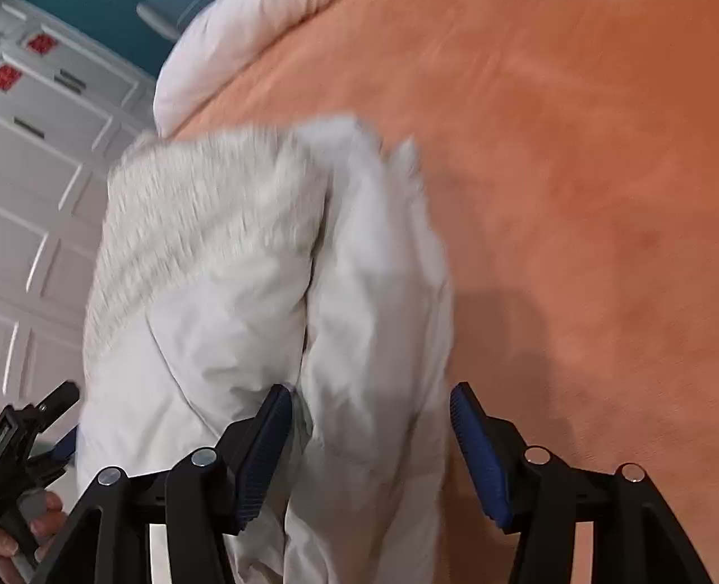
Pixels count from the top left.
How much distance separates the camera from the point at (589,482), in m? 0.061 meters
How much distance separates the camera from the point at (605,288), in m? 0.114 meters
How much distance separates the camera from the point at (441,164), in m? 0.194 meters
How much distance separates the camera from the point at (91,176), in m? 1.210 meters
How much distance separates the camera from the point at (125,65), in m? 1.401 meters
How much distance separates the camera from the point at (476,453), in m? 0.082 meters
